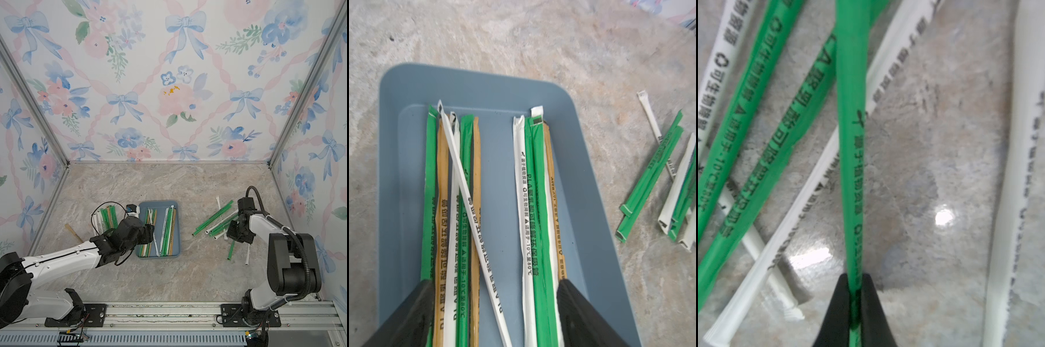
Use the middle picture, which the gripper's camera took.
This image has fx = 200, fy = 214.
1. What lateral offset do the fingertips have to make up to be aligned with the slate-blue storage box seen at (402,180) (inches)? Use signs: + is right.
-3.2
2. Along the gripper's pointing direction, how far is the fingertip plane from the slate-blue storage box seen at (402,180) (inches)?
3.4
